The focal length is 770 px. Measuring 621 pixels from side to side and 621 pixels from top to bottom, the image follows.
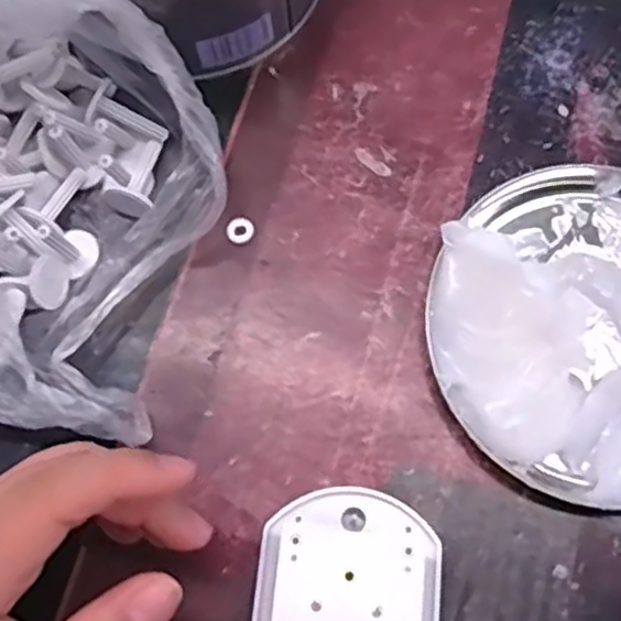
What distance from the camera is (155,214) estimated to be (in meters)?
0.301

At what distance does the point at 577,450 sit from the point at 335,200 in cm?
13.4

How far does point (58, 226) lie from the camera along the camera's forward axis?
12.19 inches

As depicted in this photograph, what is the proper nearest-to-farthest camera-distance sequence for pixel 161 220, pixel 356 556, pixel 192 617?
pixel 356 556 < pixel 192 617 < pixel 161 220

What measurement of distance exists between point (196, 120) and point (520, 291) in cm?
13.3

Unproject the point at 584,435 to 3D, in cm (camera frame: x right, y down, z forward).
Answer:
(10.0, 4.5, 27.9)

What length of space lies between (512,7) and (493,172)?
85 millimetres

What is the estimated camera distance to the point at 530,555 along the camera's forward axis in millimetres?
275

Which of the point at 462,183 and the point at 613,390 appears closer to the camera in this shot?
the point at 613,390

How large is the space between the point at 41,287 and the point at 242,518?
0.374 ft

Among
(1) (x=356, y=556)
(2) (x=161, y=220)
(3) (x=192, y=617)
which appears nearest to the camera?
(1) (x=356, y=556)

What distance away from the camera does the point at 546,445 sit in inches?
10.81

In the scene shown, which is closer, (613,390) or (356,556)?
(356,556)

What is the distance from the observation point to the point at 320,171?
12.50 inches

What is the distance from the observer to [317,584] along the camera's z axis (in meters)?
0.235

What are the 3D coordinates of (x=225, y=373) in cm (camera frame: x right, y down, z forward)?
(-3.2, 2.3, 29.8)

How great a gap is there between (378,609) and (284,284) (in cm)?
12.7

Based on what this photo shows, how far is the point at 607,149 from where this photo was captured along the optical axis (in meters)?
0.314

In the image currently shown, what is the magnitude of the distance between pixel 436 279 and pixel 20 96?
181mm

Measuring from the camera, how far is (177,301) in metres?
0.306

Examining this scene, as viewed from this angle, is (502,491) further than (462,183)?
No

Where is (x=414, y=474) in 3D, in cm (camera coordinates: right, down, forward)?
(3.9, 5.9, 28.4)

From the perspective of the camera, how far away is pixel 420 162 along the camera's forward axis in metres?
0.318
